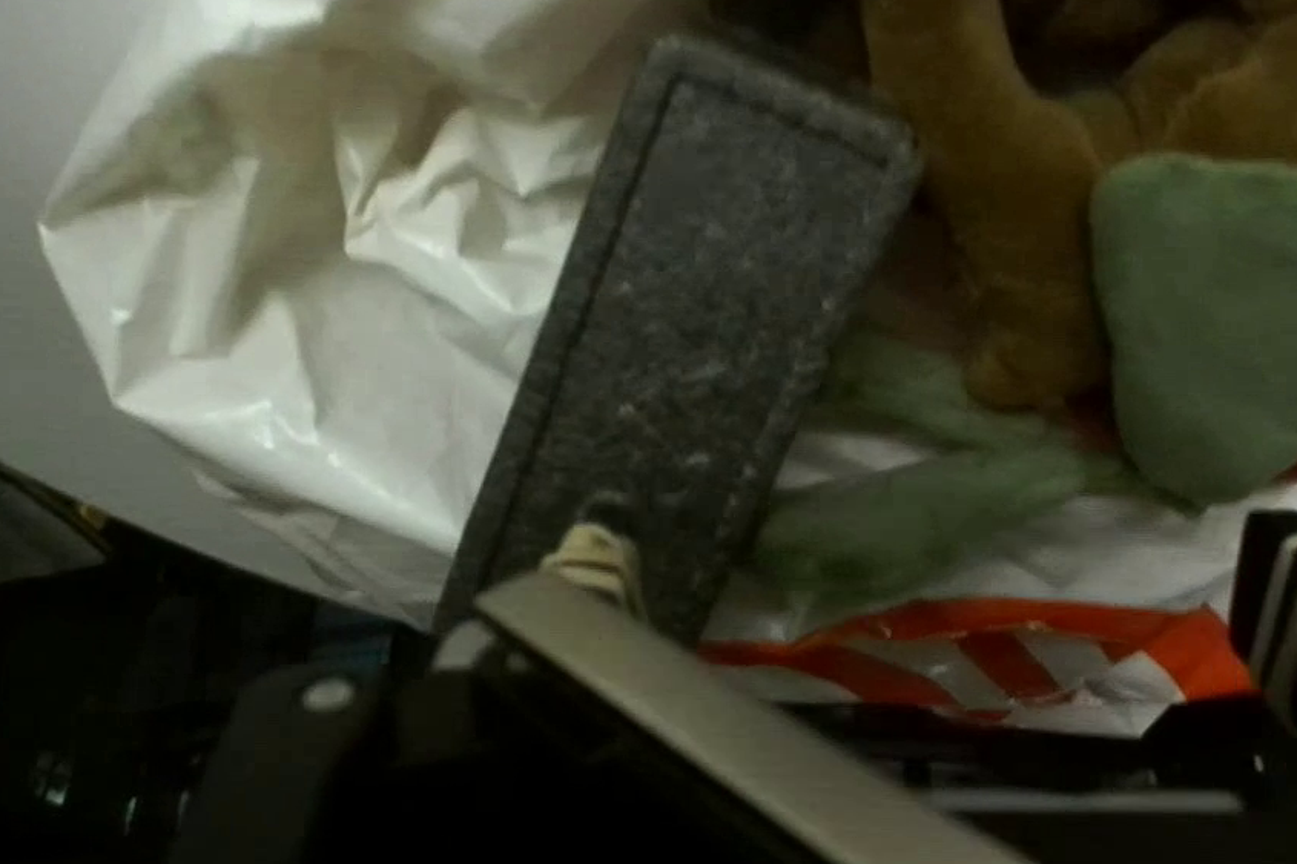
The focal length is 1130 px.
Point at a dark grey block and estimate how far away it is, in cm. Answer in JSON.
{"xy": [759, 172], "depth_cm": 17.7}
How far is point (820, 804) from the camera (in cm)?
8.3
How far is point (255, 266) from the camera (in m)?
0.220
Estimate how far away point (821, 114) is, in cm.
17.4
